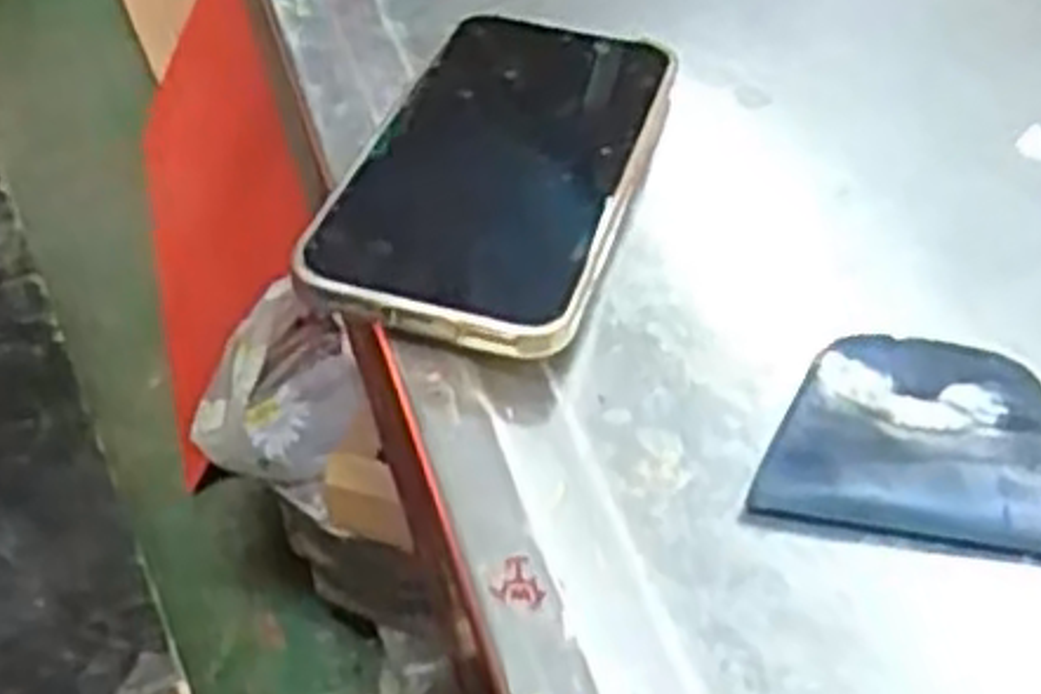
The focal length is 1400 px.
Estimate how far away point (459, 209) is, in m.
0.401
